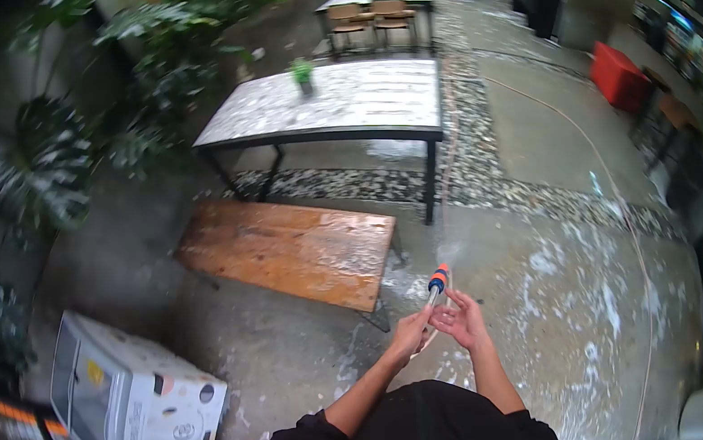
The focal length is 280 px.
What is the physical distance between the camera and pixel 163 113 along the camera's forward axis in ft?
3.76

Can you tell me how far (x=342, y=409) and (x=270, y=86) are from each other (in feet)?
5.21

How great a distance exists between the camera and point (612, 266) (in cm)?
112.3

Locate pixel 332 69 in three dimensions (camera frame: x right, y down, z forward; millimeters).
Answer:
(-105, -815, 1337)

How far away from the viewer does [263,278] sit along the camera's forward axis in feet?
3.46

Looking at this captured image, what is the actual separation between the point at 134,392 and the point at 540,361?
181.1 centimetres

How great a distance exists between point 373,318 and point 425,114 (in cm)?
90.6

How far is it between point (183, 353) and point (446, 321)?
5.384ft

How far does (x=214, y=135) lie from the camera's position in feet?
4.08

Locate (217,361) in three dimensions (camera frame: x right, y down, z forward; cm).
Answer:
(-81.3, 82.3, 135.4)

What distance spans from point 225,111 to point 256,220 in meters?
0.71

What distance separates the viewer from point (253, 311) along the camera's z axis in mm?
1513

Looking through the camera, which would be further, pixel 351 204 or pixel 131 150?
pixel 351 204

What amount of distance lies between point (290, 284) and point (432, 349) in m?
0.78

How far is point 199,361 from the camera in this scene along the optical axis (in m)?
1.34

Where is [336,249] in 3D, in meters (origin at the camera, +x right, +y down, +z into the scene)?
(-0.057, 0.113, 1.075)

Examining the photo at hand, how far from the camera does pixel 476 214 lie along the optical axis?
1.55m

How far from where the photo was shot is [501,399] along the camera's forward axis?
0.31 m

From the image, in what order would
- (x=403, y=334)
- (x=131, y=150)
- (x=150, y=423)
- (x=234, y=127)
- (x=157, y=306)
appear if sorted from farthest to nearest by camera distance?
(x=157, y=306), (x=234, y=127), (x=131, y=150), (x=150, y=423), (x=403, y=334)

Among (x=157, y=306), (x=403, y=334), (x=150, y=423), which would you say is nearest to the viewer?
(x=403, y=334)

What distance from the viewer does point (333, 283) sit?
3.186 feet

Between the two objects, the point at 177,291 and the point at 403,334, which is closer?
the point at 403,334

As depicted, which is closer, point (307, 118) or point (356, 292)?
point (356, 292)
